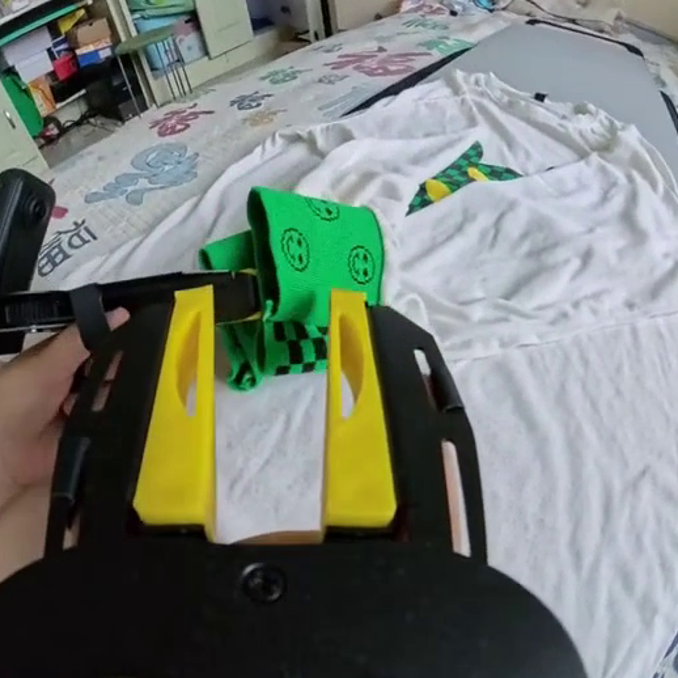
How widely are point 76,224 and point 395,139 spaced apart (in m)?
0.540

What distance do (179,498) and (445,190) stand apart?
0.454m

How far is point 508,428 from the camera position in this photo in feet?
0.911

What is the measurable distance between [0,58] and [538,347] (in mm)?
3164

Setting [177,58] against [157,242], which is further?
[177,58]

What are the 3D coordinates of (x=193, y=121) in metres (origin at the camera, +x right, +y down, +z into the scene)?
(-0.312, -0.486, 0.677)

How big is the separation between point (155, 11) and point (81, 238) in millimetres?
2768

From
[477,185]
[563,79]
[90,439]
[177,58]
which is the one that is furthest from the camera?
[177,58]

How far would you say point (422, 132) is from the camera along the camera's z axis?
0.525 meters

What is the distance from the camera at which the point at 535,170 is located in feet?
1.495

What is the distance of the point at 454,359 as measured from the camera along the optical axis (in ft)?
1.017

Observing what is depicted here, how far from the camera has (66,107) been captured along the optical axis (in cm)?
203.7

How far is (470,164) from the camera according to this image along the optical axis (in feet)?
1.536

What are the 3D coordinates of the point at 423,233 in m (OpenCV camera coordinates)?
(0.096, -0.114, 0.393)

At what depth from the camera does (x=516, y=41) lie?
3.049 ft

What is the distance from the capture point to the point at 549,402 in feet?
0.935

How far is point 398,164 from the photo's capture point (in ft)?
1.479

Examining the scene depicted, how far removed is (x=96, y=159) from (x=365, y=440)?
0.849 metres

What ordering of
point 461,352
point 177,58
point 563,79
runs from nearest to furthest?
1. point 461,352
2. point 563,79
3. point 177,58

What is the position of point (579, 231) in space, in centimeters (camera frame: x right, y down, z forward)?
(27.4, -11.1, 36.0)

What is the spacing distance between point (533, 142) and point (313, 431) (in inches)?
21.59

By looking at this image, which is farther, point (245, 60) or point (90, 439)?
point (245, 60)
